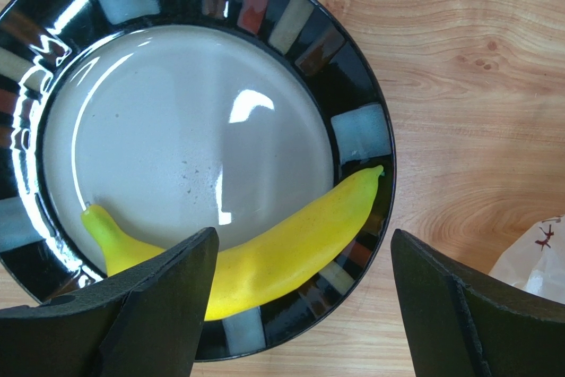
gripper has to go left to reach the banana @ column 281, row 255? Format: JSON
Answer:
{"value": true}
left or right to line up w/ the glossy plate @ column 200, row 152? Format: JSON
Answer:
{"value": "left"}
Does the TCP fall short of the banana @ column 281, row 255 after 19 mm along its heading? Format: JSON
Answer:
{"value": false}
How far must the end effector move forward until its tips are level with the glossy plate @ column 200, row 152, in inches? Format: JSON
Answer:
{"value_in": 2.5}
